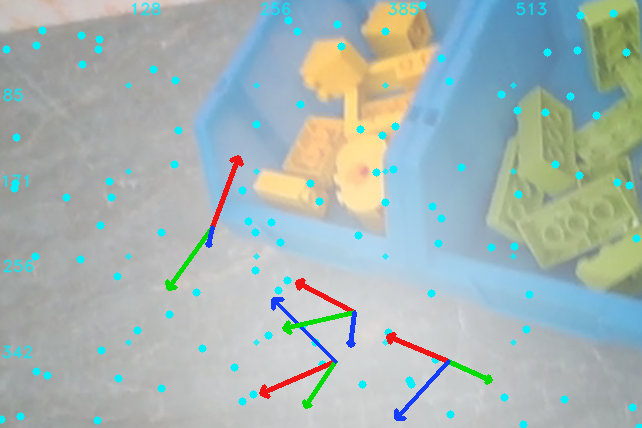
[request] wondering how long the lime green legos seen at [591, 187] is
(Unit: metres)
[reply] 0.065 m
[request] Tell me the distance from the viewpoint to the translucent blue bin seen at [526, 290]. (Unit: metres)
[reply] 0.382 m
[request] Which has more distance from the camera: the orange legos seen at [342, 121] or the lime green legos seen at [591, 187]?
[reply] the orange legos
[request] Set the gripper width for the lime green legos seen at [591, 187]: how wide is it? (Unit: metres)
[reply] 0.034 m
